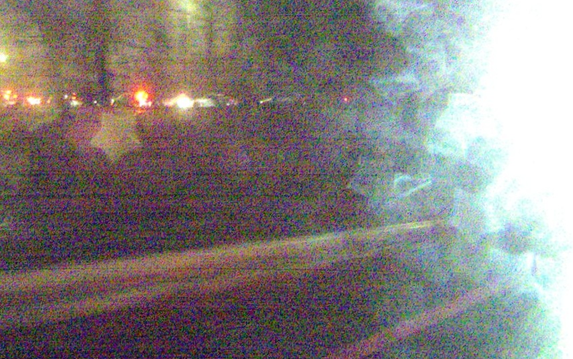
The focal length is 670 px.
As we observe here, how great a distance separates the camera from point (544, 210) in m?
9.25

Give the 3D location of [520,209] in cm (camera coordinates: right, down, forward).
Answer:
(265, 29, 857)

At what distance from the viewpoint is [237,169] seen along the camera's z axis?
1043 cm

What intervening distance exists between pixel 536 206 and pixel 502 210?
82 centimetres

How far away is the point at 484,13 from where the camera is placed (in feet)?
57.3

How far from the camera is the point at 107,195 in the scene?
30.6 feet

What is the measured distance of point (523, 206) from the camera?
9257 millimetres

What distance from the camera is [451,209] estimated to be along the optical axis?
31.0 feet

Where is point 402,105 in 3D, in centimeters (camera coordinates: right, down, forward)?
(235, -150, 1457)

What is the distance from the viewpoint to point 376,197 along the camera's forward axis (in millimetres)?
9683

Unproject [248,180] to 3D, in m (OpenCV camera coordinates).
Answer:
(-0.53, 0.01, 9.21)

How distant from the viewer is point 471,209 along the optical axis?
9046 mm

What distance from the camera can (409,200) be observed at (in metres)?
9.86
